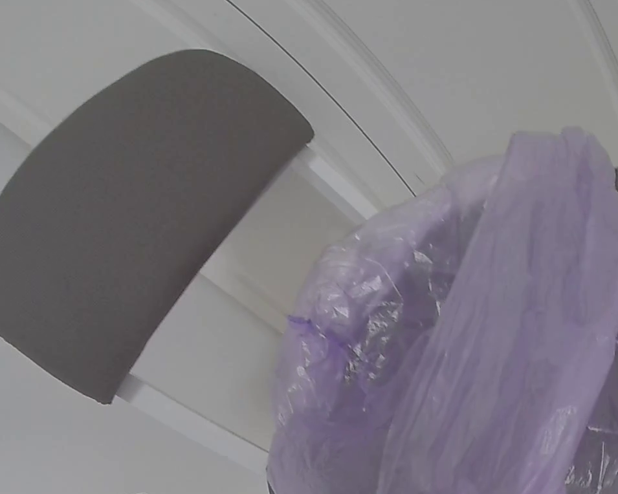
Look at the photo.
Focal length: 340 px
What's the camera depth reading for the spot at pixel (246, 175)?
About 353 mm.
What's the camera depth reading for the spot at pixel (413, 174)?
About 488 mm.
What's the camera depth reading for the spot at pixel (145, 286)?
About 278 mm.
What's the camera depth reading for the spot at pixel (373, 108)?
About 446 mm.
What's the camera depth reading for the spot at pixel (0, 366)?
About 434 mm.
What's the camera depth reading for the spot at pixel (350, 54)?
About 411 mm.
